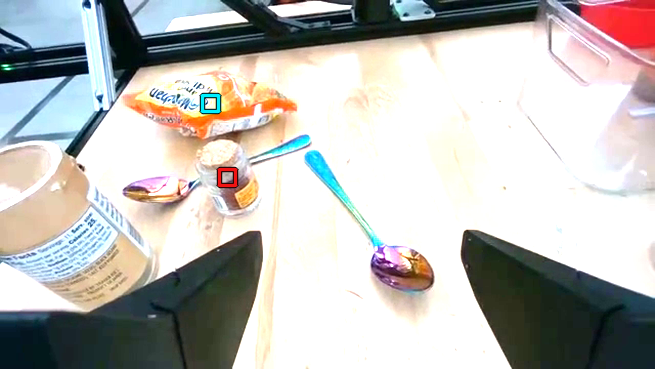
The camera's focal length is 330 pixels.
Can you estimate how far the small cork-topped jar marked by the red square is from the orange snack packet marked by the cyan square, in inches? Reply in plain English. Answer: Approximately 3.7 inches.
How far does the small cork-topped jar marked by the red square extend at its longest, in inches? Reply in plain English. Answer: 2.4 inches.
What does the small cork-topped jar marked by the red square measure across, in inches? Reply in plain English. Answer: Around 1.5 inches, I'd say.
